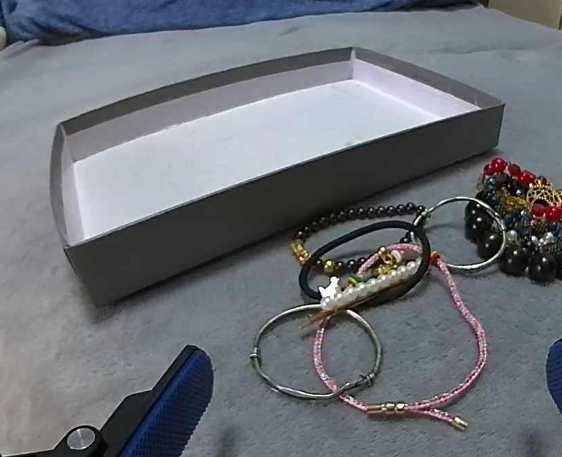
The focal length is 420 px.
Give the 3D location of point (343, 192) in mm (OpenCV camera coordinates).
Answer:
(34, -19, 226)

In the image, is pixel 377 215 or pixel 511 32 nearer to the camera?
pixel 377 215

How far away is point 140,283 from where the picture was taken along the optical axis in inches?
7.49

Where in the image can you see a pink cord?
(449,360)

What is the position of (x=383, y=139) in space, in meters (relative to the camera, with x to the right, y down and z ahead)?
(0.054, -0.048, 0.220)

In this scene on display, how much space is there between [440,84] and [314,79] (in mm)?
128

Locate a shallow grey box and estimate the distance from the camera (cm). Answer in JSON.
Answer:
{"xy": [271, 183], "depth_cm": 19.8}

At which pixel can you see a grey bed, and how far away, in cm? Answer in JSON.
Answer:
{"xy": [38, 360], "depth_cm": 16.5}

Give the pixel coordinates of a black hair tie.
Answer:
(360, 257)

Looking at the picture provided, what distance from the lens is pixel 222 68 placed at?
50.6 cm

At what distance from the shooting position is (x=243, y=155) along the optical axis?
0.296m

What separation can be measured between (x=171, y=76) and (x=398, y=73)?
29.1cm

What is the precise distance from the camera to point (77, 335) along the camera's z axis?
0.176 meters

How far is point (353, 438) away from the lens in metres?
0.127

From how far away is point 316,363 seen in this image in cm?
15.4

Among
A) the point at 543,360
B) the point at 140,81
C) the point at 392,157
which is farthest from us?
the point at 140,81

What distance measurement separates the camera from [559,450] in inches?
4.13

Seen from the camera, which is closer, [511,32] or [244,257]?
[244,257]

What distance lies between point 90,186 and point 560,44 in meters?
0.837

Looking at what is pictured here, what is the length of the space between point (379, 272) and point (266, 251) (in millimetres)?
59

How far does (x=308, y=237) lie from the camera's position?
0.220 meters

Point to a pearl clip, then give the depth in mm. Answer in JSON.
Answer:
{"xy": [373, 289], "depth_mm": 175}
